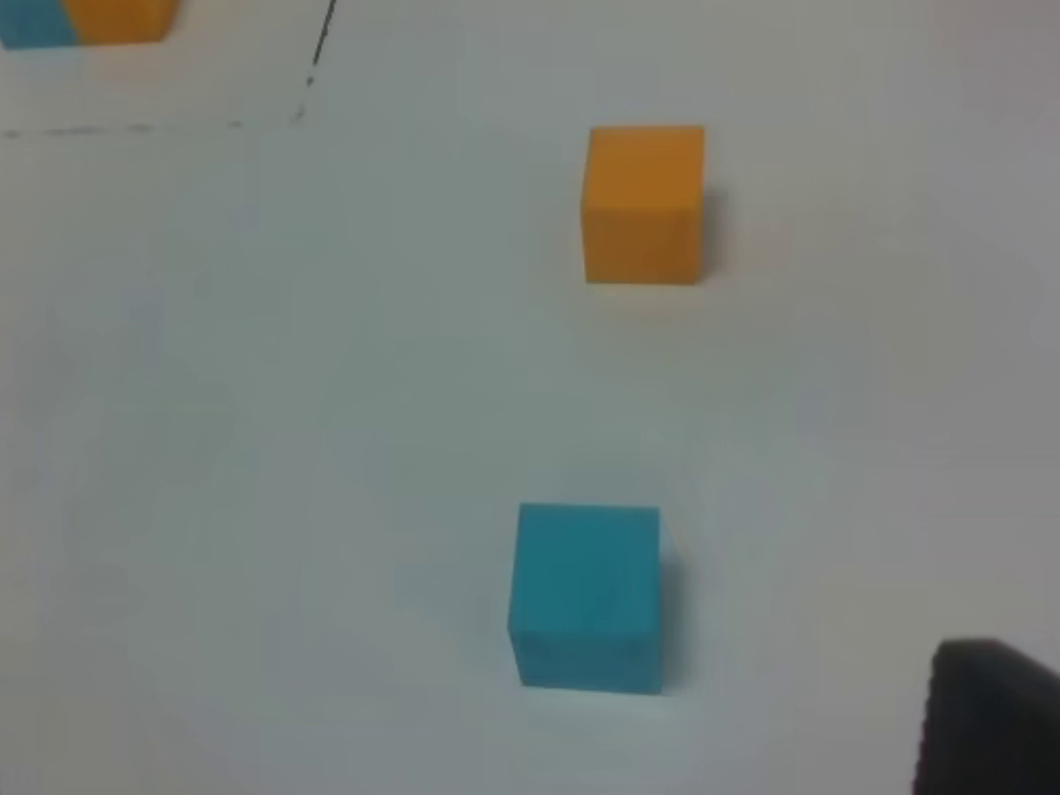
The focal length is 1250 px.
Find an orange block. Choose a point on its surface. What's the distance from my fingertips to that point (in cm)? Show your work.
Where the fingertips would meet: pixel (439, 727), depth ≈ 12.0 cm
Orange block: pixel (643, 207), depth ≈ 43.3 cm
Ahead = object depth - fingertip depth = 43.3 - 12.0 = 31.3 cm
Right of the fingertips ≈ 8.3 cm
Down from the fingertips ≈ -9.8 cm
Straight-line distance = √(ahead² + right² + down²) = √(31.3² + 8.3² + (-9.8)²) = 33.8 cm
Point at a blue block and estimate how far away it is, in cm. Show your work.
Pixel: (587, 597)
Edge pixels: (584, 689), (591, 506)
Apparent size = √((591 - 584)² + (689 - 506)²) = 183 px
True size ≈ 5.4 cm
Depth = focal length × true size / apparent size = 1250 × 5.4 / 183 = 36.9 cm
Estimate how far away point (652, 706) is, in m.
0.369
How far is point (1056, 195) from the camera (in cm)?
45.6
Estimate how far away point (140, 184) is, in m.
0.555
